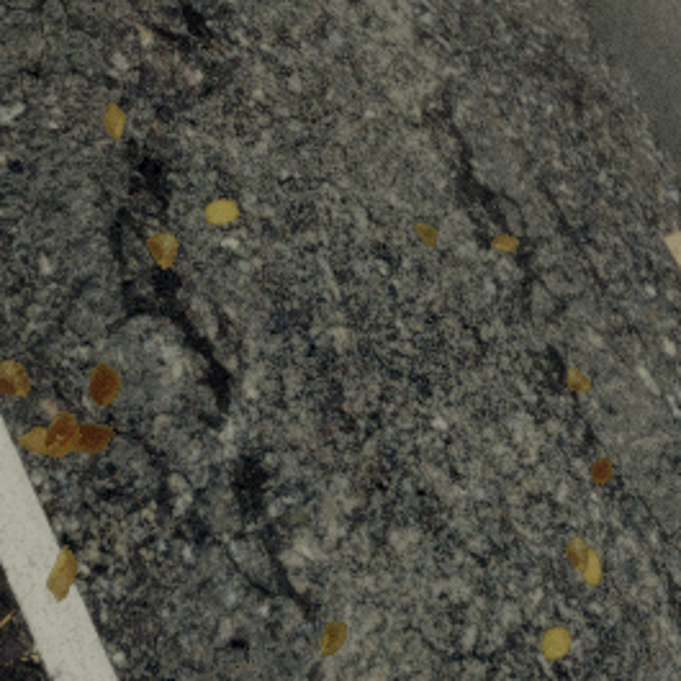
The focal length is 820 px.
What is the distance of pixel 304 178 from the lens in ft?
12.1

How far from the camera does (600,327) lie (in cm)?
418

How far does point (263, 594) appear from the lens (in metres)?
3.18

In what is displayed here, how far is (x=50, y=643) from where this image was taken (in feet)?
9.50

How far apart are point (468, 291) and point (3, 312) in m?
1.99

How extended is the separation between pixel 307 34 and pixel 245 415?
1880 mm

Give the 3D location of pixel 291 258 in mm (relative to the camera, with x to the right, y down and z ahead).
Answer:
(-200, -375, 3554)

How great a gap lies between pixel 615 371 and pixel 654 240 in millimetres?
922

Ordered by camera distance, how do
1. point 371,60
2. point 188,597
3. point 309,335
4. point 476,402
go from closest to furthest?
point 188,597 < point 309,335 < point 476,402 < point 371,60

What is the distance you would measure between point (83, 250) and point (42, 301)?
0.25m

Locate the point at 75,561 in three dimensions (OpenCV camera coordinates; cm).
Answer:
(-86, 70, 296)

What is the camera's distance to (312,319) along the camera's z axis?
3.52 metres

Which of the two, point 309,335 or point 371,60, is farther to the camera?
point 371,60

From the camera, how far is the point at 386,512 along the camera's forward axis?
3446mm

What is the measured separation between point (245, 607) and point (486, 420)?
1.30 m

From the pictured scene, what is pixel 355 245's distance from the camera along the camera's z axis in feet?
12.1

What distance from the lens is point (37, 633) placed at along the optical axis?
9.49 ft

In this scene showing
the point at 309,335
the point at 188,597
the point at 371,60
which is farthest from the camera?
the point at 371,60

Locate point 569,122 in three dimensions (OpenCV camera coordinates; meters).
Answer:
(1.33, -1.27, 4.53)

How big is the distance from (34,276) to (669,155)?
3.72m

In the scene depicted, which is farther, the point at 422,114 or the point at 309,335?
the point at 422,114

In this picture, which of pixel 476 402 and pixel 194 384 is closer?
pixel 194 384

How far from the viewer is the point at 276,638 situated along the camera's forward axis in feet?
10.4
